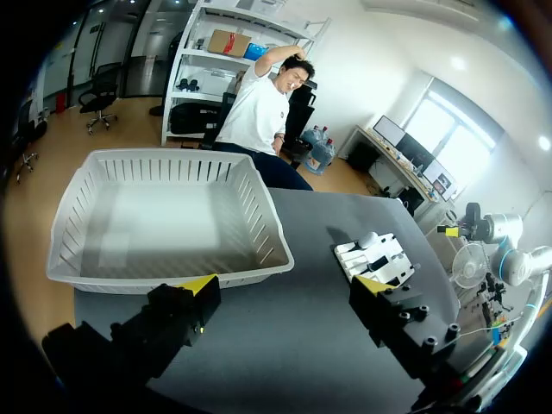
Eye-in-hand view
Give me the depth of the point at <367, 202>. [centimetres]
About 61.9 cm
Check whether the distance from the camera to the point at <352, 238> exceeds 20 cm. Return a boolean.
True
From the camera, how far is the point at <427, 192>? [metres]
About 1.748 m
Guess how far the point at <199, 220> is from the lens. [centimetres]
About 29.4 cm
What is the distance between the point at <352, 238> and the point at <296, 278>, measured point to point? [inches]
About 8.3 in
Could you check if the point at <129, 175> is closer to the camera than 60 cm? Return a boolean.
True
